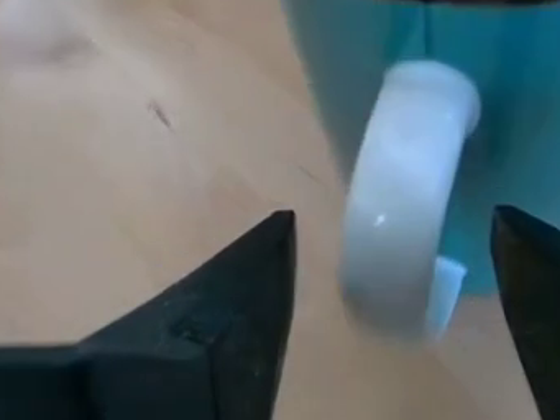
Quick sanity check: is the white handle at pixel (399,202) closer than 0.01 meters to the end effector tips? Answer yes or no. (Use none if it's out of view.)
no
